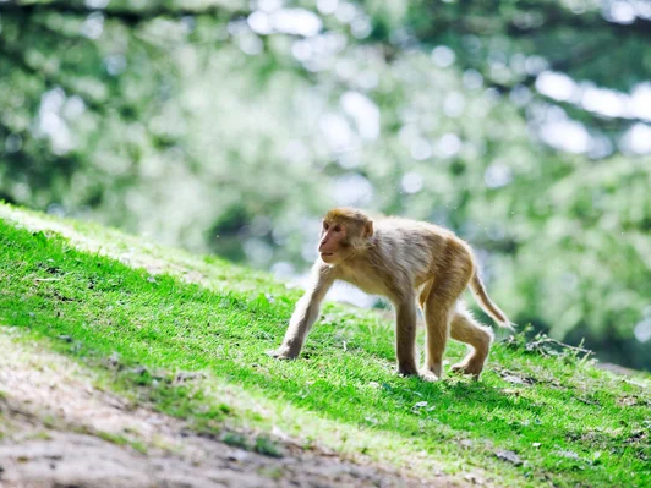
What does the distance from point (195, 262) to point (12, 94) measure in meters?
15.5

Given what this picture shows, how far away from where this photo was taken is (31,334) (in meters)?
11.9

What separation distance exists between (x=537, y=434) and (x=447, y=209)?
28592mm

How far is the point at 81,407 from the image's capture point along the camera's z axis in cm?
1036

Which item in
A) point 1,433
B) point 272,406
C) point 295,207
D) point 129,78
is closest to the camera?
point 1,433

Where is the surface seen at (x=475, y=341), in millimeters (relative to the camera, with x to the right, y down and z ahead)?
(1355, 885, 16408)

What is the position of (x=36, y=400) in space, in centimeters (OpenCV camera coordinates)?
(-163, 88, 1023)

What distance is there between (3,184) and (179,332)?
2199 centimetres

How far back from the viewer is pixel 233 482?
9.32 metres

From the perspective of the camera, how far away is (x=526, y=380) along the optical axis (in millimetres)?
17237

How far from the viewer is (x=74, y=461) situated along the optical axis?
8983mm

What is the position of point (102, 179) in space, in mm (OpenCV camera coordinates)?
(-4841, -1406, 39337)

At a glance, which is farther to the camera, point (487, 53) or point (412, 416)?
point (487, 53)

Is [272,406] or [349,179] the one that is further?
[349,179]

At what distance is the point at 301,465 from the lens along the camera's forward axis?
1032 centimetres

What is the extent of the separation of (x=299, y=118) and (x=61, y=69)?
8301 millimetres

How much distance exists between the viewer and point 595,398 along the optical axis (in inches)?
658

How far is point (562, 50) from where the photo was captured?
142ft

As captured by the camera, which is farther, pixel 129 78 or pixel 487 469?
pixel 129 78

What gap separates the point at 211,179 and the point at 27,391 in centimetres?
3804

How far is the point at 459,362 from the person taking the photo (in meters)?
17.0

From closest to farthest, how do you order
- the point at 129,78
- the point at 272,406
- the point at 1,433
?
the point at 1,433 → the point at 272,406 → the point at 129,78

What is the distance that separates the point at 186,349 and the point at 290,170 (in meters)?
35.5
